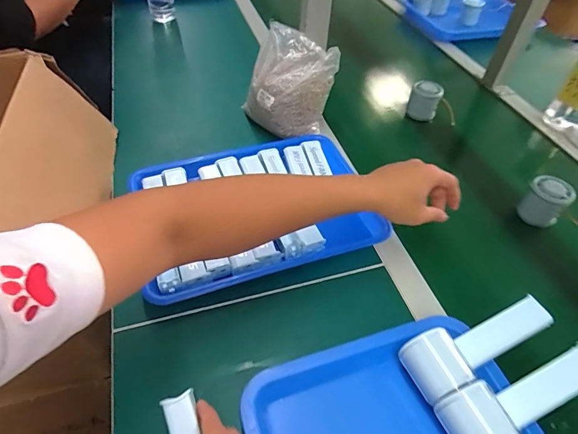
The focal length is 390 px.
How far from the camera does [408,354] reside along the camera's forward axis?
40.1 centimetres

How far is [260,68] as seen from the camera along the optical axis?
26.06 inches

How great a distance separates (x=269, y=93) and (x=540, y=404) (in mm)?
547

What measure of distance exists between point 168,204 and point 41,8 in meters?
0.956

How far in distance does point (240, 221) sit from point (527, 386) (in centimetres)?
30.9

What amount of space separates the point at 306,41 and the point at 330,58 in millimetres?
70

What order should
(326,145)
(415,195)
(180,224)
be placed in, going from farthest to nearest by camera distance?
(326,145)
(415,195)
(180,224)

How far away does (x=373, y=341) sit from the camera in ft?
1.387

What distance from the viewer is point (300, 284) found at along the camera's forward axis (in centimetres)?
50.6

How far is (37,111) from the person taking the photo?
1.986 feet

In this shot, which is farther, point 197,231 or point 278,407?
point 278,407

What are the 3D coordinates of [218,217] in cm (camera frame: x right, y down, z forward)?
(-6.4, 0.0, 35.9)

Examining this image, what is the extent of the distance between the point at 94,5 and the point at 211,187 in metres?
1.093

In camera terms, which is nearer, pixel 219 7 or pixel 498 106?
pixel 498 106

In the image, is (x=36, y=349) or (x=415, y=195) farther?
(x=415, y=195)

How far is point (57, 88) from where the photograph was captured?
1.998 ft

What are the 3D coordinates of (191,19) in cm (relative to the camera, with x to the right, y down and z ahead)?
(-28.2, -57.0, 113.6)

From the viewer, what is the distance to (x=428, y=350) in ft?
1.279

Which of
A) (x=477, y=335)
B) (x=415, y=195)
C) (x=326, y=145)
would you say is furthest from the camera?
(x=326, y=145)

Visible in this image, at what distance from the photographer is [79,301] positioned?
259 mm

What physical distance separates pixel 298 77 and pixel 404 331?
43.6 centimetres

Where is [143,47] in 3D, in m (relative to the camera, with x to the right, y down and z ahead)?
(-0.334, -0.387, 0.899)

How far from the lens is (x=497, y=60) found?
0.839 m
